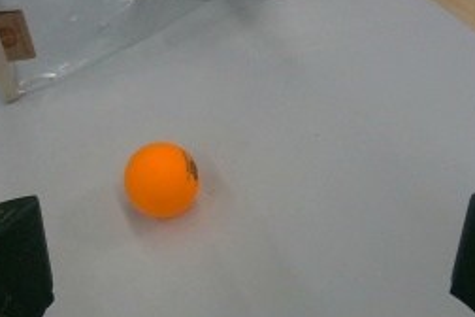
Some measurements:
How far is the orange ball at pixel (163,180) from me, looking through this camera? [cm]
The orange ball at pixel (163,180) sits about 20.7 cm away.
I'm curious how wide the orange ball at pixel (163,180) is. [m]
0.038 m or so.
